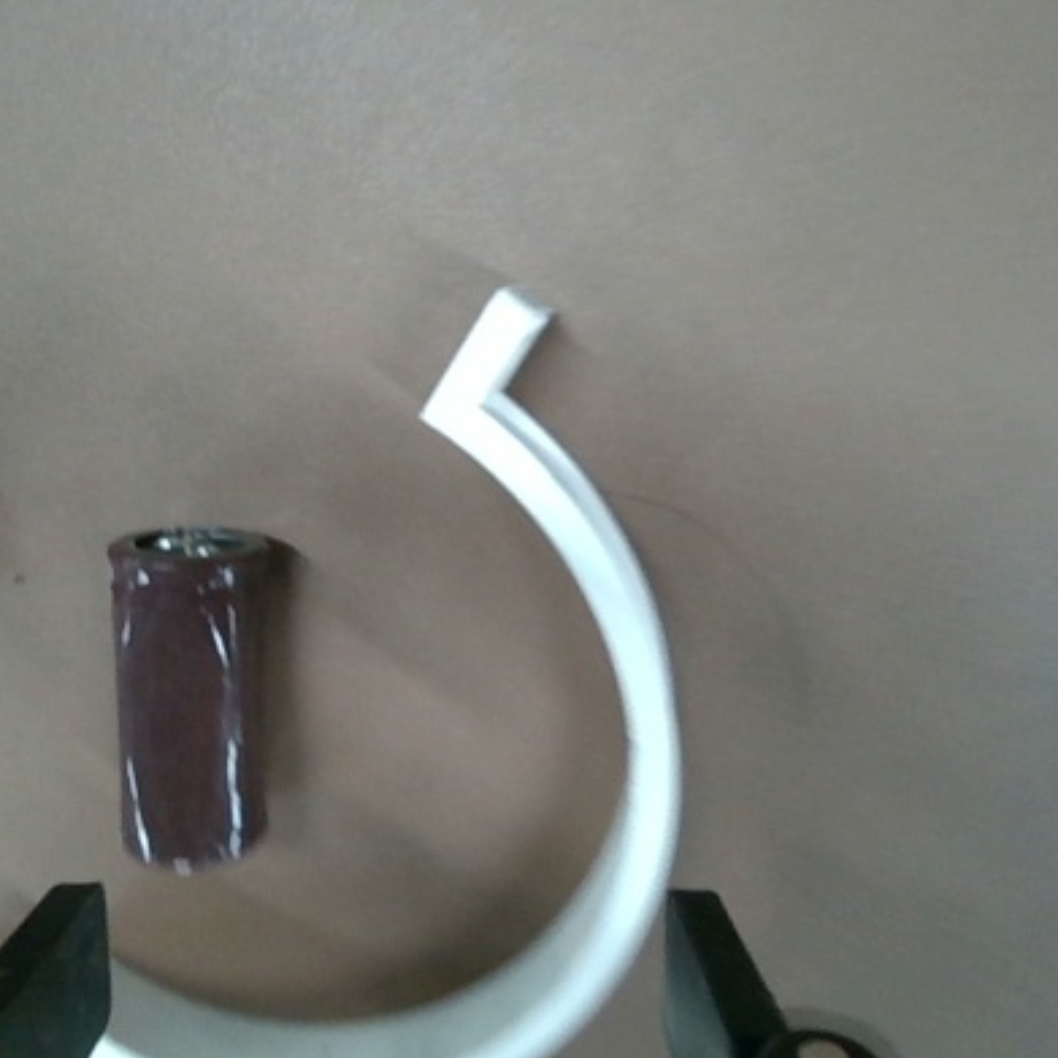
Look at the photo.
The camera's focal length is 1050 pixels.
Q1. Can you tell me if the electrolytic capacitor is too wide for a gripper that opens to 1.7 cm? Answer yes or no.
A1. yes

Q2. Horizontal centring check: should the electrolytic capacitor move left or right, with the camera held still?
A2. right

